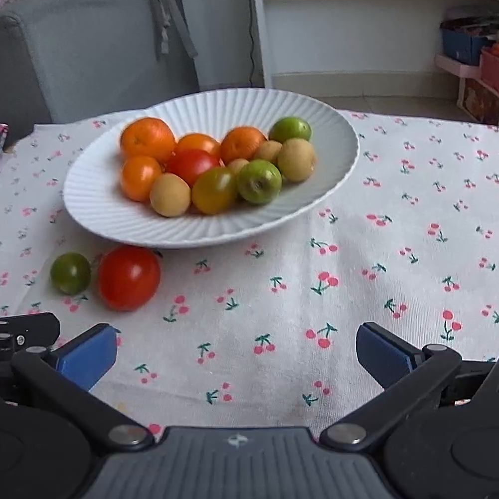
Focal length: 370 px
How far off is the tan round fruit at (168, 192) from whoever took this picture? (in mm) About 225 mm.
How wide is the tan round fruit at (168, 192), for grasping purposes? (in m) Probably around 0.026 m.
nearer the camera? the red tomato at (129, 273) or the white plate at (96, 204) I'd say the red tomato.
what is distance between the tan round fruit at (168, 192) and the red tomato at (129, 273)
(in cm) Best guess: 5.8 cm.
